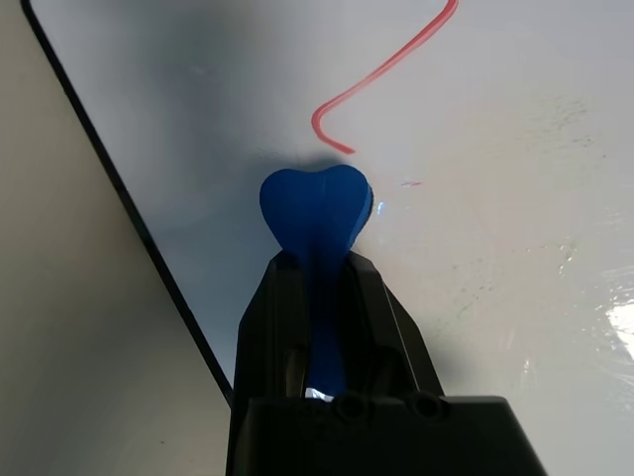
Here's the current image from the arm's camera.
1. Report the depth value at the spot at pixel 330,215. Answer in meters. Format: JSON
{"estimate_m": 0.126}
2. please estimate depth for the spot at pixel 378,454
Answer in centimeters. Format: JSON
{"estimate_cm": 5.7}
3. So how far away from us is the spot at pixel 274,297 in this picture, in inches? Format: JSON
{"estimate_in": 3.9}
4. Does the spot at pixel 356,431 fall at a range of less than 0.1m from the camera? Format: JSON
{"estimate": true}
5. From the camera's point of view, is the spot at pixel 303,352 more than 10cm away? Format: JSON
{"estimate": false}
